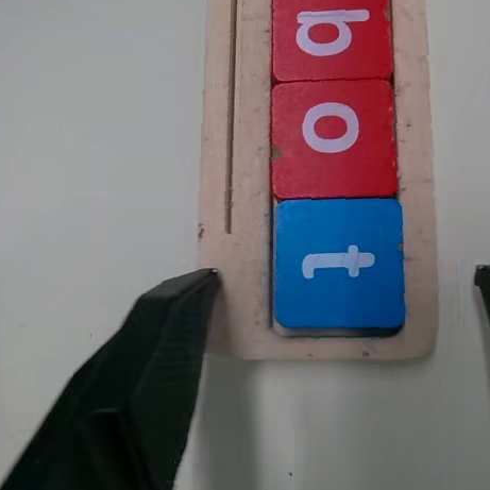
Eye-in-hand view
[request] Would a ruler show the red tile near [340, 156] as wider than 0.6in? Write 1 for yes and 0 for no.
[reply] 1
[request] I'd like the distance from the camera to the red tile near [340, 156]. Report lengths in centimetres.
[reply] That's 10.4cm.
